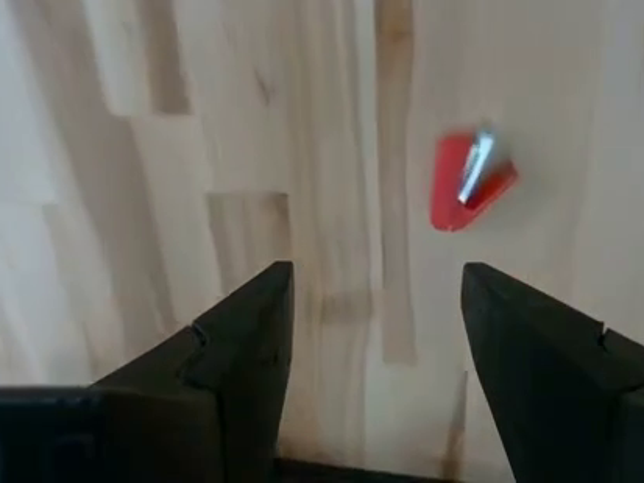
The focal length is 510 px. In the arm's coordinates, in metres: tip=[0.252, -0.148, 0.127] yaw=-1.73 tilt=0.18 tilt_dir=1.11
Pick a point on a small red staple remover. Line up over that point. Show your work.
Small red staple remover: pixel (470, 181)
Going straight down, the gripper lands at: (404, 168)
Error right in the picture: about 0.029 m
Error up in the picture: about -0.004 m
Picture right, in the arm's axes = (cos(yaw), sin(yaw)) = (cos(-1.73), sin(-1.73)) = (-0.159, -0.987)
Picture up, in the arm's axes = (-sin(yaw), cos(yaw)) = (0.987, -0.159)
Move = error right * picture right + error up * picture up = 0.029 * (-0.159, -0.987) + (-0.004) * (0.987, -0.159) = (-0.009, -0.028) m
Goal = tip + move = (0.252, -0.148) + (-0.009, -0.028) = (0.243, -0.176) m
Distance to move = sqrt((-0.009)^2 + (-0.028)^2) = 0.029 m
Lined up to begin with (within 0.02 m)? 0.029 >= 0.02, so no
